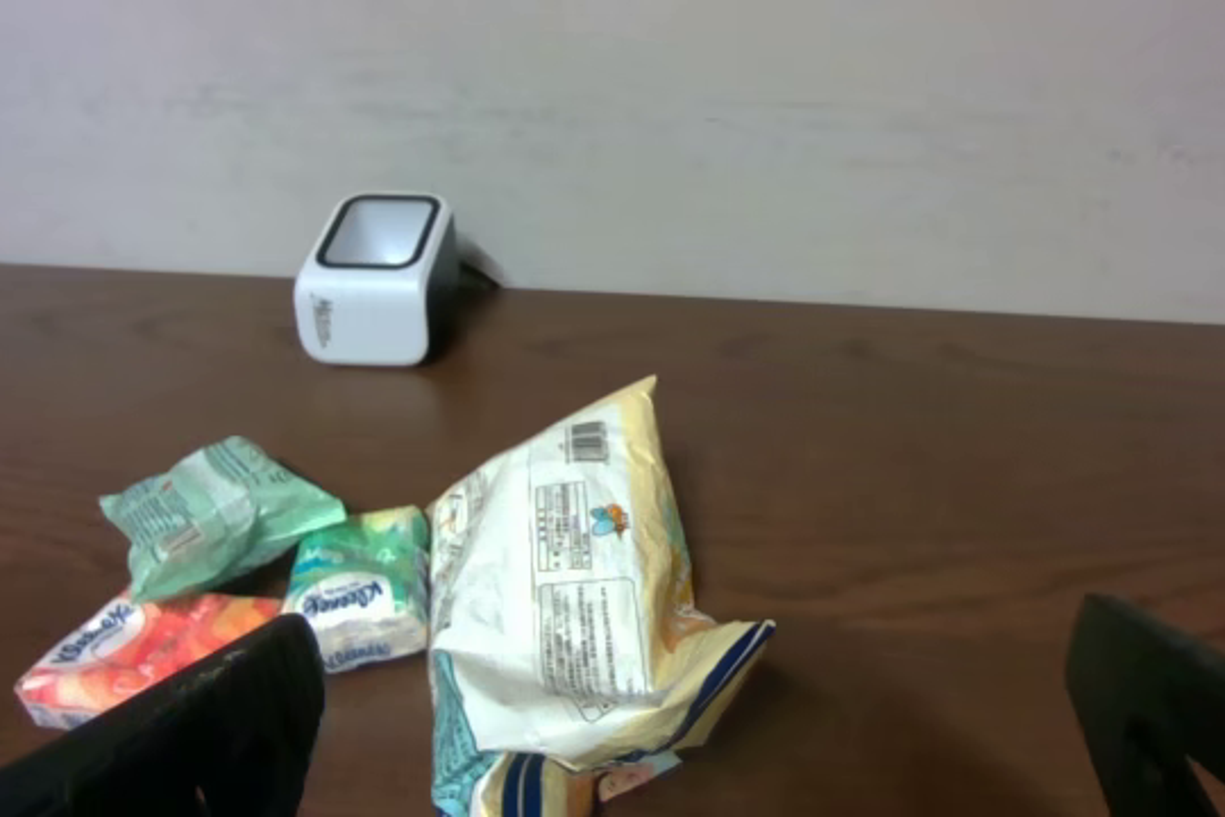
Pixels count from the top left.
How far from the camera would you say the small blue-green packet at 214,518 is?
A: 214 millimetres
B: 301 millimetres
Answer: B: 301 millimetres
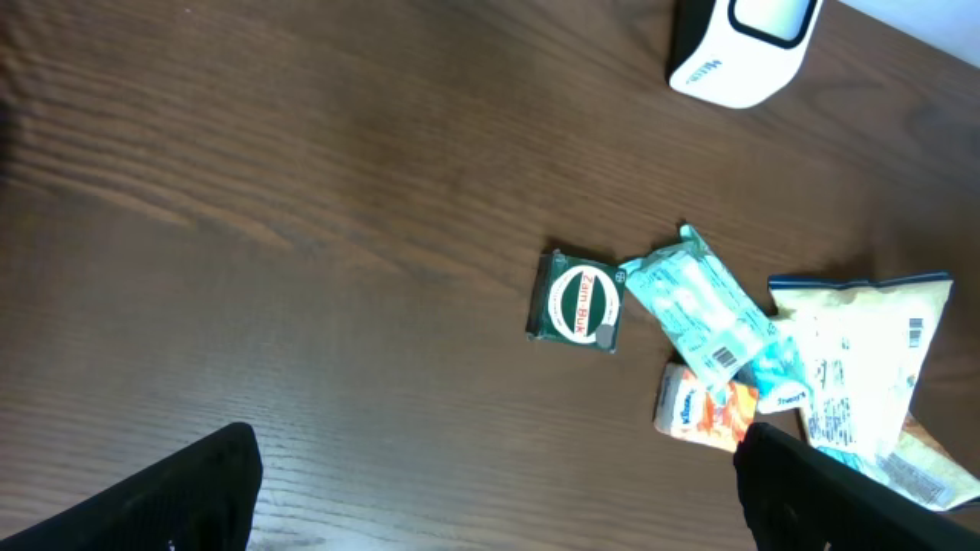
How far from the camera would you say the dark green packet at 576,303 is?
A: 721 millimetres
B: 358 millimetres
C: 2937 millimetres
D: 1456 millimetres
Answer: B: 358 millimetres
